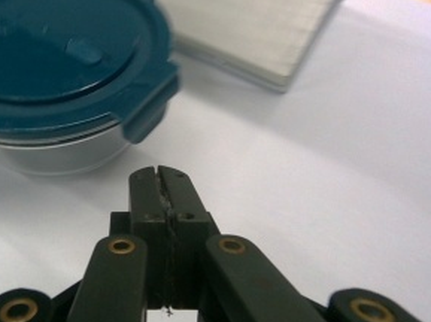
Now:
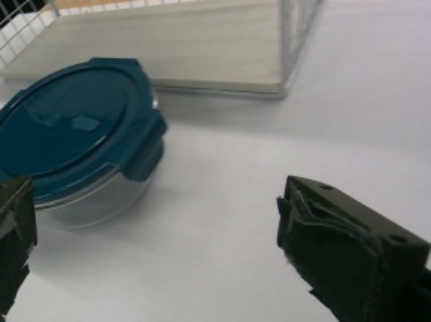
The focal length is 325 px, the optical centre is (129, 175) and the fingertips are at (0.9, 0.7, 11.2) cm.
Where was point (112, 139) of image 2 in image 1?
[115, 84]
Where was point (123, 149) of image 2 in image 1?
[129, 101]
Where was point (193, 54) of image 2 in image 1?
[202, 12]
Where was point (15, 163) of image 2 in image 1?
out of view
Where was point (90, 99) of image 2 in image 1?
[92, 23]
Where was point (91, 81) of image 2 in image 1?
[95, 1]
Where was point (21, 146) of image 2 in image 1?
out of view
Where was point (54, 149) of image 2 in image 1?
[37, 73]
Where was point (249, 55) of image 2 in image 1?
[262, 35]
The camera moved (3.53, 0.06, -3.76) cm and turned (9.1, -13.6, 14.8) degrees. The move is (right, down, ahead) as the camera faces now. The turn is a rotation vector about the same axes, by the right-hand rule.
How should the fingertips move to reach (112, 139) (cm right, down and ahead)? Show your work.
Match in image 1: (115, 84)
Lens distortion: small
Corrected for the turn = (115, 84) rotated by (-9.1, 13.6, -14.8) degrees = (175, 133)
Shift in x = 175 - 112 = 63 px
Pixels from centre = 175 - 129 = 46 px
Depth = (focal length × move right - pixels from centre × move ahead) / shift = (325 × 3.53 - 46 × (-3.76)) / 63 = (1147.25 - (-172.96)) / 63 = 1320.21 / 63 = 21.0 cm
Right of the camera = (x - centre x) × depth / focal length = (112 - 129) × 21.0 / 325 = -1.1 cm
Down from the camera = (y - centre y) × depth / focal length = (139 - 175) × 21.0 / 325 = -2.3 cm
Offset = (right, down, depth) - fingertips = (-1.1, -2.3, 21.0) - (0.9, 0.7, 11.2) = (-2.0, -3.0, 9.8) cm
Between the fingers? no
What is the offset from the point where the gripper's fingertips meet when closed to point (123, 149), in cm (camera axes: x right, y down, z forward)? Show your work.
Match in image 1: (129, 101)
Lens distortion: small
Corrected for the turn = (129, 101) rotated by (-9.1, 13.6, -14.8) degrees = (193, 145)
Shift in x = 193 - 123 = 70 px
Pixels from centre = 193 - 129 = 64 px
Depth = (focal length × move right - pixels from centre × move ahead) / shift = (325 × 3.53 - 64 × (-3.76)) / 70 = (1147.25 - (-240.64)) / 70 = 1387.89 / 70 = 19.8 cm
Right of the camera = (x - centre x) × depth / focal length = (123 - 129) × 19.8 / 325 = -0.4 cm
Down from the camera = (y - centre y) × depth / focal length = (149 - 175) × 19.8 / 325 = -1.6 cm
Offset = (right, down, depth) - fingertips = (-0.4, -1.6, 19.8) - (0.9, 0.7, 11.2) = (-1.3, -2.3, 8.6) cm
Between the fingers? no
